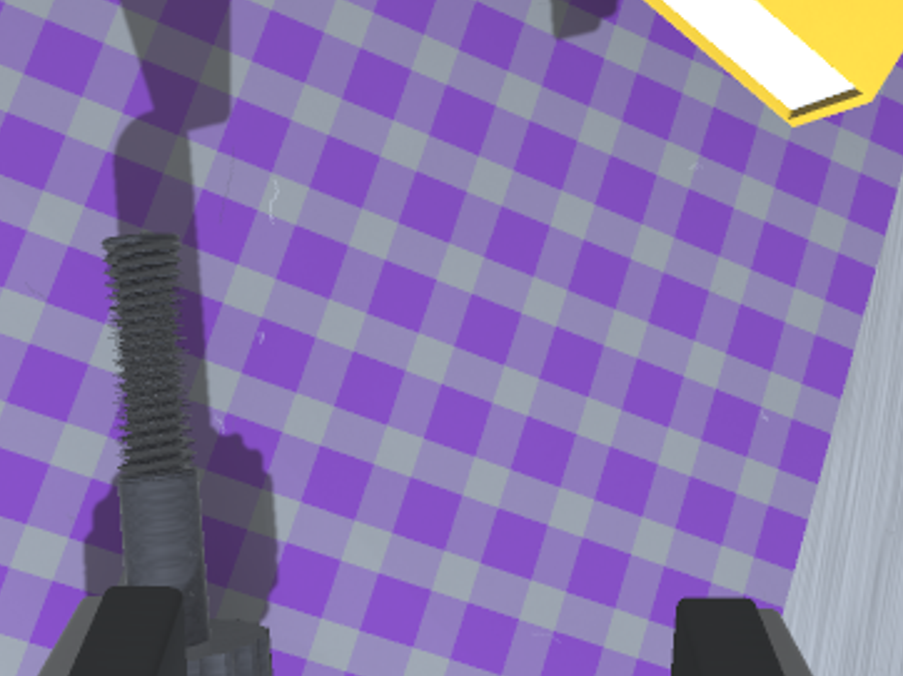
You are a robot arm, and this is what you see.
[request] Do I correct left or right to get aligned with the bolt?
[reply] left
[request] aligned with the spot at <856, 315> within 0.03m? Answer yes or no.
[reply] no
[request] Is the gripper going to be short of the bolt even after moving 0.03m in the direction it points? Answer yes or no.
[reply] yes
